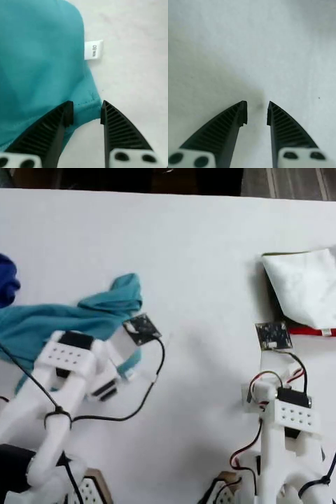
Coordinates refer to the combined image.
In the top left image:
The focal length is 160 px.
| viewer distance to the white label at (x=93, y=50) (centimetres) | 13 |
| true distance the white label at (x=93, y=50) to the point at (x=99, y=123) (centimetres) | 7 |
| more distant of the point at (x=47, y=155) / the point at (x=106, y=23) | point at (x=106, y=23) |
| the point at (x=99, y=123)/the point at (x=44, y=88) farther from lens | point at (x=99, y=123) |
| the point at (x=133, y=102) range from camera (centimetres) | 14 |
